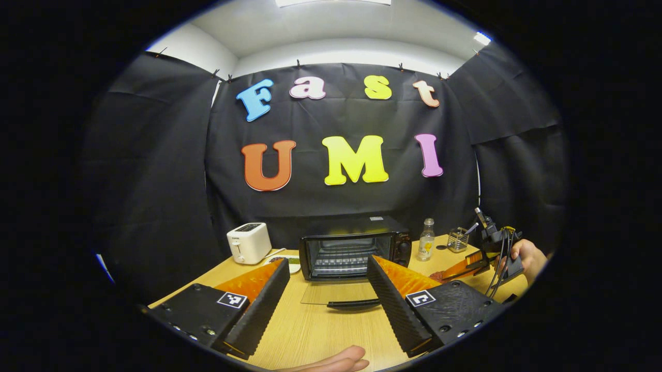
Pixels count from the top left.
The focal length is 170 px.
### What distance separates point column 432, row 208 from the camera? Answer in metres.
0.794

### i need the depth for point column 287, row 126
Answer in metres.
0.831

### How far from the camera would you say point column 326, row 234 is? Answer in metres.
0.446

### How far is point column 227, row 250 from me, looking through this camera? Answer in metres.
0.800

### Estimate the camera's range to point column 210, row 214. Answer in metres.
0.733

### Tell me the distance from the camera to point column 457, row 199. Answer in metres.
0.778

### Please compute the straight-line distance between point column 227, row 250 and point column 287, row 126. Answer in metres.
0.899

